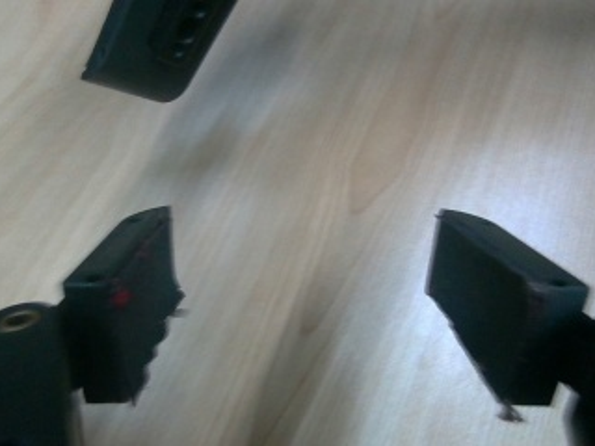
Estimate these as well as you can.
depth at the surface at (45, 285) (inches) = 7
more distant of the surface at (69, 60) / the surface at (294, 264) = surface at (69, 60)
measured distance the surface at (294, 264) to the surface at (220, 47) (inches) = 5
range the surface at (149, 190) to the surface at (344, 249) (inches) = 4
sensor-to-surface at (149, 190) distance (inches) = 8
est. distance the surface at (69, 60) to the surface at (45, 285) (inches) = 5
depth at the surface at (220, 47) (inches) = 9
